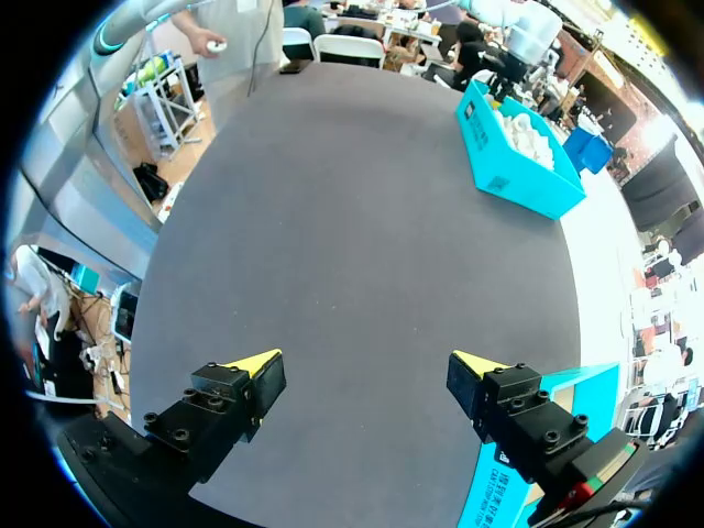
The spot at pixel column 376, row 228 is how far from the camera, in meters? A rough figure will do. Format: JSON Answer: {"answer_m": 0.38}
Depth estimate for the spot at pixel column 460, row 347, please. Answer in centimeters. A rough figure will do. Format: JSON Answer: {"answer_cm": 34}
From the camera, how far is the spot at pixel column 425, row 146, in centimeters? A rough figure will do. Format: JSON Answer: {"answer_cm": 49}
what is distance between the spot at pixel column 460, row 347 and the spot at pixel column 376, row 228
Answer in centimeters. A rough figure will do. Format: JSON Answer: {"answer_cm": 24}
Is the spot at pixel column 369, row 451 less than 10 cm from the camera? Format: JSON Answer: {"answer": false}
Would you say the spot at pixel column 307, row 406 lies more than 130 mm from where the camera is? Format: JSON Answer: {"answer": true}
